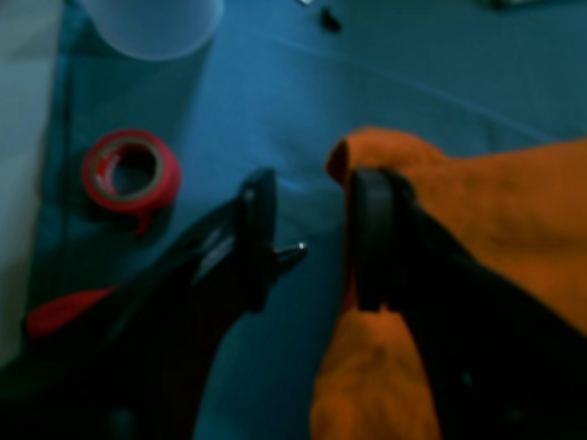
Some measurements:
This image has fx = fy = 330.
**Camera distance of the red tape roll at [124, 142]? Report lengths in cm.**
approx. 18.6cm

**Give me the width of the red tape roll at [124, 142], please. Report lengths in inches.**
approx. 2.1in

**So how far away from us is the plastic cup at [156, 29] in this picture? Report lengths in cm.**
approx. 19.6cm

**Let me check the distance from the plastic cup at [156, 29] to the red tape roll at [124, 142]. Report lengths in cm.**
approx. 7.1cm

